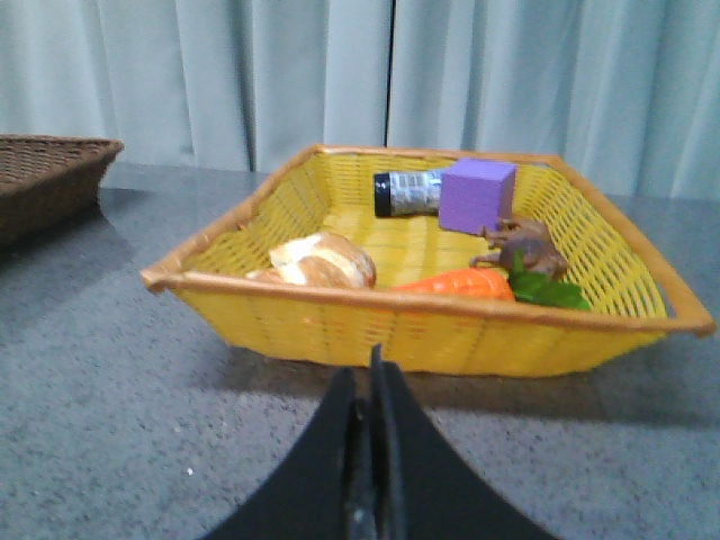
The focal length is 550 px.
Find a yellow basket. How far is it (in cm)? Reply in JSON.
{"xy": [321, 191], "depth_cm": 60.4}
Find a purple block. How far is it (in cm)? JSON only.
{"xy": [478, 186], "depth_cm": 52.4}
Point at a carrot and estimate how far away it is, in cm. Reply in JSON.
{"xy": [476, 281], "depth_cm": 35.6}
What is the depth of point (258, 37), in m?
0.733
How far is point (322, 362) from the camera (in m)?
0.320
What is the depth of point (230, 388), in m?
0.326
